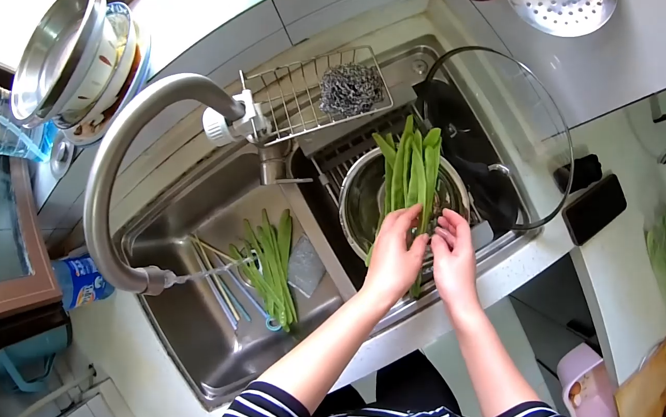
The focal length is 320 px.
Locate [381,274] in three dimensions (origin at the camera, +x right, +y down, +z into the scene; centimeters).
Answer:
(5.6, 7.7, 36.4)

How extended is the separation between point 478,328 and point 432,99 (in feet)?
1.32

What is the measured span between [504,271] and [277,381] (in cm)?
39.6

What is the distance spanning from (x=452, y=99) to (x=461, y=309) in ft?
1.20

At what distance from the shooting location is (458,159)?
1.510 feet

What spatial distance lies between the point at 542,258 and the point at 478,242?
0.400 feet

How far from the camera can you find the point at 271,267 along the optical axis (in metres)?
0.72

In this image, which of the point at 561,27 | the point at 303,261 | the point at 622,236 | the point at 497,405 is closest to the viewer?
the point at 561,27

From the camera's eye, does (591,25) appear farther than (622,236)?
No

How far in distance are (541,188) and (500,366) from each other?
32.5 centimetres

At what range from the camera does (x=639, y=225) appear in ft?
1.38

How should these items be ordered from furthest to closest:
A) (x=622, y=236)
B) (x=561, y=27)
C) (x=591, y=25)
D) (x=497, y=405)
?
(x=622, y=236) → (x=497, y=405) → (x=561, y=27) → (x=591, y=25)

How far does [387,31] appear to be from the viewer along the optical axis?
504 millimetres

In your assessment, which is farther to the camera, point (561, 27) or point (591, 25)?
point (561, 27)

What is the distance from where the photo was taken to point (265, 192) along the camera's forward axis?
74.0 centimetres

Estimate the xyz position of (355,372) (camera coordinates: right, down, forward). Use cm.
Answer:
(3.1, 27.6, 48.7)

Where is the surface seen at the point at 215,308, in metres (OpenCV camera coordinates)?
(-0.303, 0.242, 0.733)

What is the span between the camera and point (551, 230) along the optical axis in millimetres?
453

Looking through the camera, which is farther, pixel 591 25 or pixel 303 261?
pixel 303 261

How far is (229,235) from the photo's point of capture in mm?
752

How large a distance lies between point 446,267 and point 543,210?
26.0 cm

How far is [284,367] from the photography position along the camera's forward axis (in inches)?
12.11

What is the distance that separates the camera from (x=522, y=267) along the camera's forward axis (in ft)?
1.52
